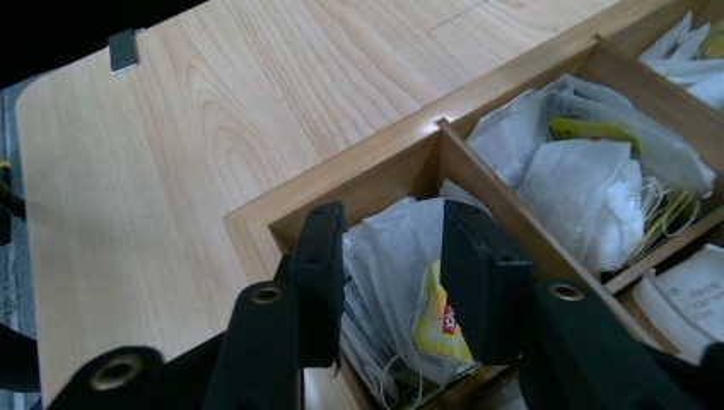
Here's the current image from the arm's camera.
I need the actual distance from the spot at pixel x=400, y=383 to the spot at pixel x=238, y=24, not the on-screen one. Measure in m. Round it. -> They're about 0.29 metres apart.
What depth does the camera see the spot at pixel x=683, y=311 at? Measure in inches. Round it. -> Roughly 4 inches from the viewpoint.
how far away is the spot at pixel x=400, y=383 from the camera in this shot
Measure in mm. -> Approximately 112 millimetres.
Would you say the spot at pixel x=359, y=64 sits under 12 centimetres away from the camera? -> no
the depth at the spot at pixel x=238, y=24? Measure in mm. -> 294 millimetres or so.
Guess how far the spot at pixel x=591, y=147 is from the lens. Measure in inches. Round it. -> I'd say 5 inches.
